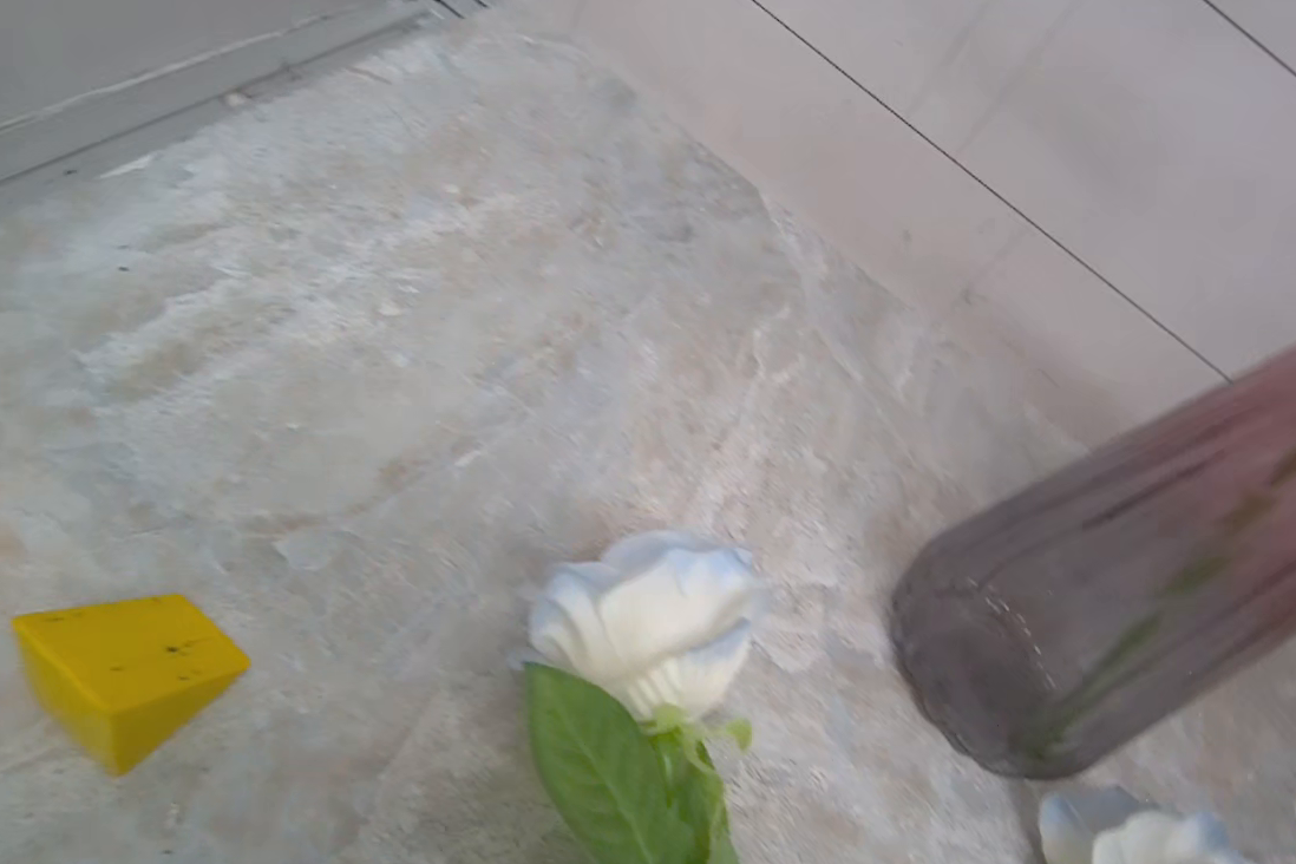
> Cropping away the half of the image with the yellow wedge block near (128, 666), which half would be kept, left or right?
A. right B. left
A
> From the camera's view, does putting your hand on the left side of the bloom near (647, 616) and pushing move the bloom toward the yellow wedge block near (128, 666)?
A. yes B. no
B
